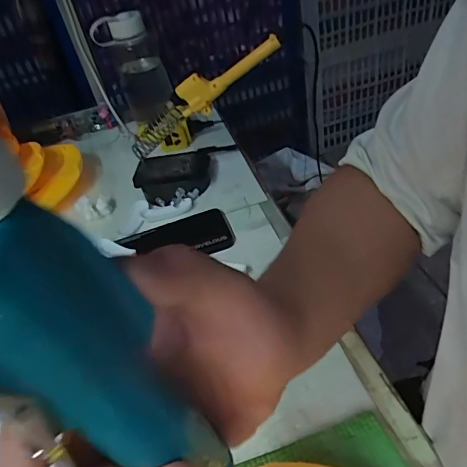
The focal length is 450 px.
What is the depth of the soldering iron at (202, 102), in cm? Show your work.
Edges: (136, 156), (271, 33)
Real size across the line of sight ≈ 23.5 cm
Size in pixels = √((271 − 136)² + (156 − 33)²) = 183 px
Depth = focal length × real size / size in pixels = 450 × 23.5 / 183 = 57.8 cm
